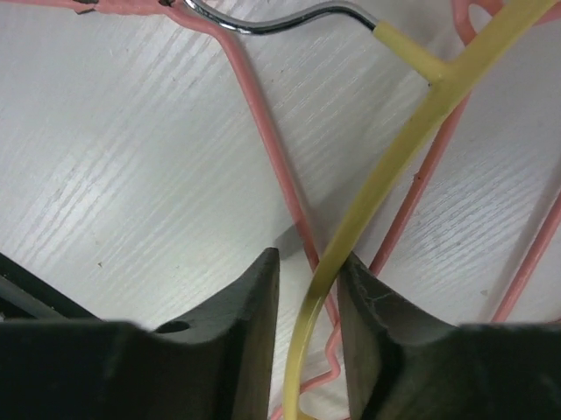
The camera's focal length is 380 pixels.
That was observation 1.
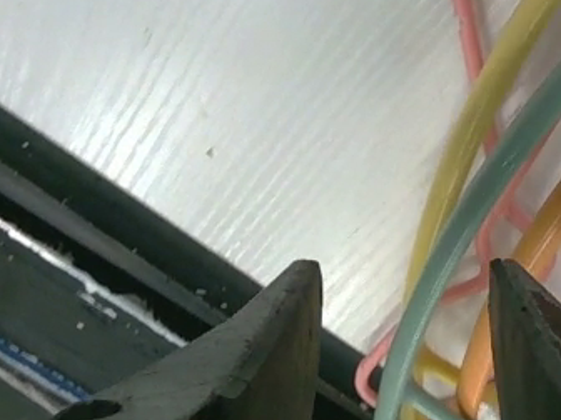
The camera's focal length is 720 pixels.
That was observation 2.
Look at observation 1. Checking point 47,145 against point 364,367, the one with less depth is point 364,367.
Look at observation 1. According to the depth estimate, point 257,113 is 13cm from the camera.
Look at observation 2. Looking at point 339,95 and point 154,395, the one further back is point 339,95.
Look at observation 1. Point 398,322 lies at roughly 7cm from the camera.
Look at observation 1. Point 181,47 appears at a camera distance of 12cm.
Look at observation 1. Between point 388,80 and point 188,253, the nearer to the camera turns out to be point 388,80.
